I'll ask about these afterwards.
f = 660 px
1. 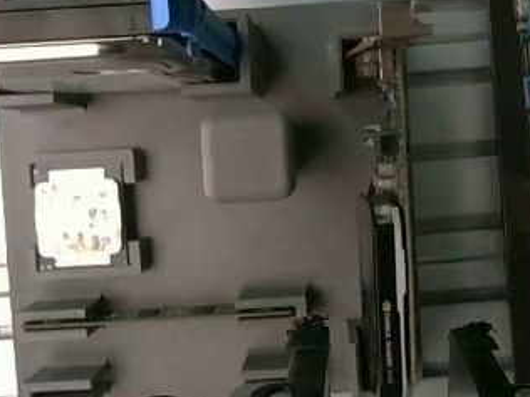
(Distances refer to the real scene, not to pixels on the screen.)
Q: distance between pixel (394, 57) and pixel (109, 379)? 23.2 cm
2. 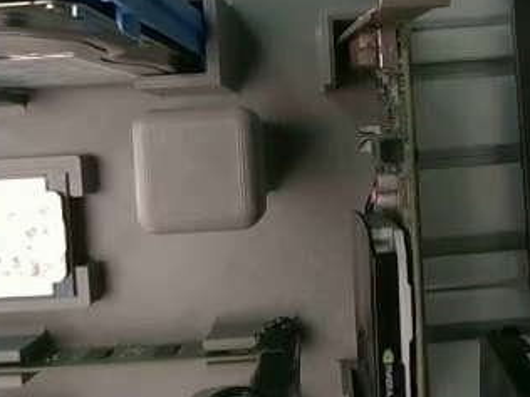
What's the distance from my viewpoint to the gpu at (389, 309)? 21.7 cm
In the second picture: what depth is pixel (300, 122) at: 29.1 cm
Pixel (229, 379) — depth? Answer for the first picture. 36.7 cm
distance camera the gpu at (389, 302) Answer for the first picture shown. 27.6 cm
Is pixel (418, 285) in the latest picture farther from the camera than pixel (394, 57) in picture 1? no
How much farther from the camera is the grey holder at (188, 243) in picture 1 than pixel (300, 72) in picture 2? 7.3 cm
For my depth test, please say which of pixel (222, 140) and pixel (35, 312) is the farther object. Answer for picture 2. pixel (35, 312)
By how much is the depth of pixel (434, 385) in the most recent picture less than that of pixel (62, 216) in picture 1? 5.1 cm
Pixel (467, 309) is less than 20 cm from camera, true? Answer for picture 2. no
